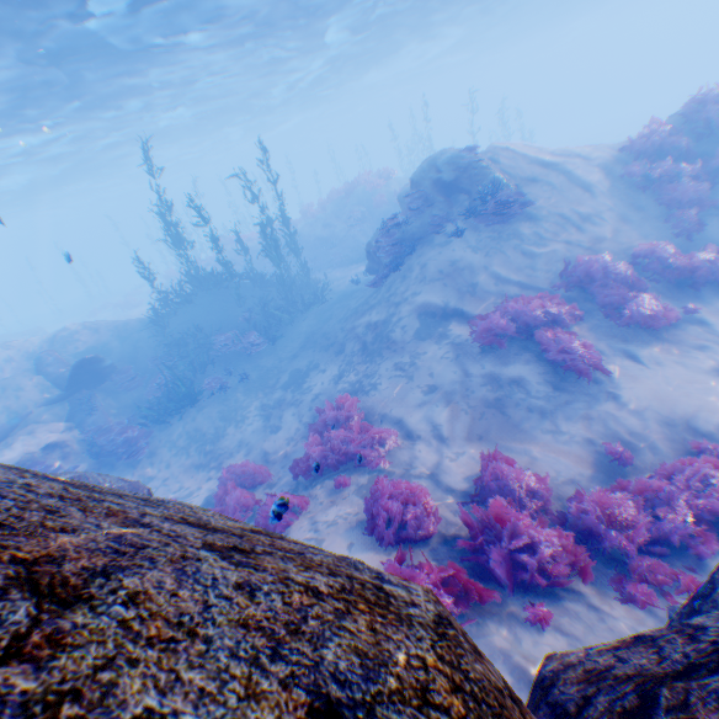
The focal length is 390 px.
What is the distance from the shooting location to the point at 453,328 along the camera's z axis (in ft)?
35.5

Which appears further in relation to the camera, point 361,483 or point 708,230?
point 708,230

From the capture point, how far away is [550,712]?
2244mm

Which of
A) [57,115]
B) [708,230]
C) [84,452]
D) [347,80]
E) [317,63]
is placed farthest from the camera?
[347,80]

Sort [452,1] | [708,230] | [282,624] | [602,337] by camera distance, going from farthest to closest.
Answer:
[452,1], [708,230], [602,337], [282,624]

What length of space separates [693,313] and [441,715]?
11.7 m

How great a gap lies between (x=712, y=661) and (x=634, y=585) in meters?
3.28

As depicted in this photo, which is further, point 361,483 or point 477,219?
point 477,219

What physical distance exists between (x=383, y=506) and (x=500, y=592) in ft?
5.93

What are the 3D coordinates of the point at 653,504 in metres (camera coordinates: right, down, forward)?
(4.20, 2.07, 5.75)

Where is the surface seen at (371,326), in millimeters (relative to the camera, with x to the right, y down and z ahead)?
(364, -1088, 13059)

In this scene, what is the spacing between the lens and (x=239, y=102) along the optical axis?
3338 cm

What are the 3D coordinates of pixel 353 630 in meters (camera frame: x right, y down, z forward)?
(-0.02, 0.82, 1.20)

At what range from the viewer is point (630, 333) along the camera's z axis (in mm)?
9204

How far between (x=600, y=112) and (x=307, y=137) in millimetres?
54851

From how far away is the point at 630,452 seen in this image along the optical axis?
7013 millimetres

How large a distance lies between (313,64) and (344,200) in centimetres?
1166

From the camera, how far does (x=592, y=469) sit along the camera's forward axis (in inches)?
272

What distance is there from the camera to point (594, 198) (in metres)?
12.4

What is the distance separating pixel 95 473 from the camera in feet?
20.1

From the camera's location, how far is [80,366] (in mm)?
14921

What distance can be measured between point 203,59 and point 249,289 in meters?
13.6

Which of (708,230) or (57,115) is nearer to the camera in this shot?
(708,230)
